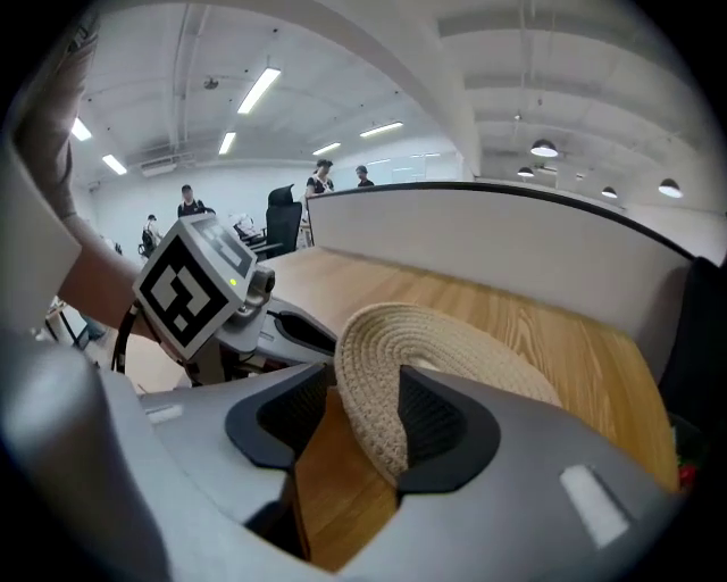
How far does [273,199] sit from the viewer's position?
4.451 feet

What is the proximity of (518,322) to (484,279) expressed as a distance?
0.176 meters

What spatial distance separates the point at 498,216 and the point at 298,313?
47.0cm

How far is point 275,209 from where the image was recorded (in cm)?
136.2

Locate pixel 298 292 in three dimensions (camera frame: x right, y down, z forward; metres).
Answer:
(-0.166, 0.018, 0.429)

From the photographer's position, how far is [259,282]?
0.154 m

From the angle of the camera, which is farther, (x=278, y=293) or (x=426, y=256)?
(x=426, y=256)

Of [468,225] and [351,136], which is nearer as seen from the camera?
[468,225]

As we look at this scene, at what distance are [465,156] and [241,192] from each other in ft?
21.762

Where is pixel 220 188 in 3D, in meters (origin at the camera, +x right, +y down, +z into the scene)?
(-4.411, -3.040, 4.023)

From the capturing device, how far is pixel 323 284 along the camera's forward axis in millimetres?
457

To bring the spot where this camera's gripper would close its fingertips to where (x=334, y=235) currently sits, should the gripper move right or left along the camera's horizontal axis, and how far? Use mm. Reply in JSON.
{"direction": "left", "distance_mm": 119}

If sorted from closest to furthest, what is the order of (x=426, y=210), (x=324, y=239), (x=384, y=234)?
1. (x=426, y=210)
2. (x=384, y=234)
3. (x=324, y=239)

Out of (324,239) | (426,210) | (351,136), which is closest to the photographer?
(426,210)

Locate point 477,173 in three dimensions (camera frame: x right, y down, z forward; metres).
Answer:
(3.973, -3.880, 4.660)

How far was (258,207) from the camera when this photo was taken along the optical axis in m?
5.136

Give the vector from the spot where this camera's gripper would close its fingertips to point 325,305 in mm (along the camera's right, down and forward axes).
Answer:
(-74, -11, 260)

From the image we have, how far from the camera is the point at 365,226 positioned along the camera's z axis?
2.030ft

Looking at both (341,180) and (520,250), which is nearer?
(520,250)

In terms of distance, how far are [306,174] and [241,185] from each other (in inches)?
98.95

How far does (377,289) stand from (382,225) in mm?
267

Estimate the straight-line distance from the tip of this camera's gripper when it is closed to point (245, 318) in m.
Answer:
0.096

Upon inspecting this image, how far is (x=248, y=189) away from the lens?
466.6 centimetres

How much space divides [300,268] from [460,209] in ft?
1.720

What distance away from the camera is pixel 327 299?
0.387 metres

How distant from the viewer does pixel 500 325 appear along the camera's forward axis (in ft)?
0.854
